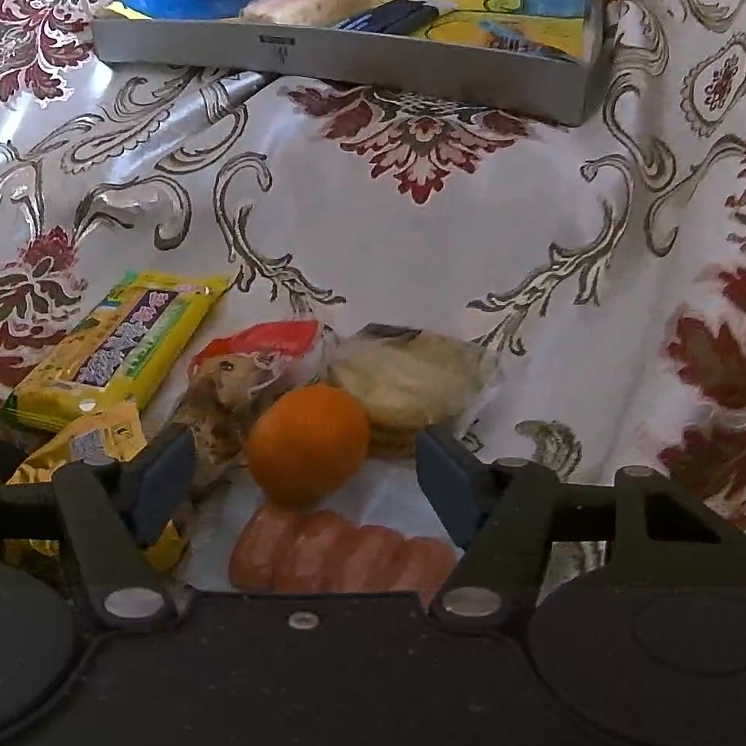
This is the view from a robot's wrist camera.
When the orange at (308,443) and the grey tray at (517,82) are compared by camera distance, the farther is the grey tray.
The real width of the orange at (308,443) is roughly 4cm.
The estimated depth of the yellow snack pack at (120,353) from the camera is 22cm.
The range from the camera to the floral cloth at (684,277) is 17cm.
